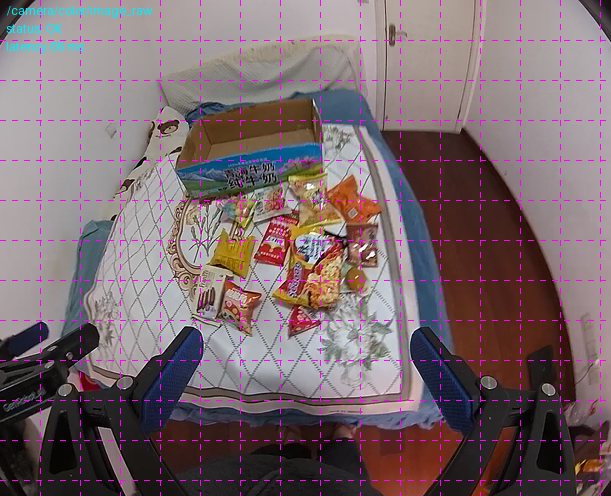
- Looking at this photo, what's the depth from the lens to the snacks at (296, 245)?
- 45.5 centimetres
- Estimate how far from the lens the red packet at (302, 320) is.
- 38.2 centimetres
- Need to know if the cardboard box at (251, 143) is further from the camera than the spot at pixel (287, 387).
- yes
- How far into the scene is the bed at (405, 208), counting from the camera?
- 48.4 centimetres
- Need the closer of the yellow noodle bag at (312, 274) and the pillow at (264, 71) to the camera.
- the yellow noodle bag
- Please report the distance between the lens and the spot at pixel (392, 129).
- 184.4 centimetres
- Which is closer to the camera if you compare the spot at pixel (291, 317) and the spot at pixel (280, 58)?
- the spot at pixel (291, 317)
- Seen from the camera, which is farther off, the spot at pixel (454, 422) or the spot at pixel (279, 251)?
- the spot at pixel (279, 251)
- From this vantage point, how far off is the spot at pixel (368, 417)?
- 53.0 centimetres
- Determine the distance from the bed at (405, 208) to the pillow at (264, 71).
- 147.4 centimetres
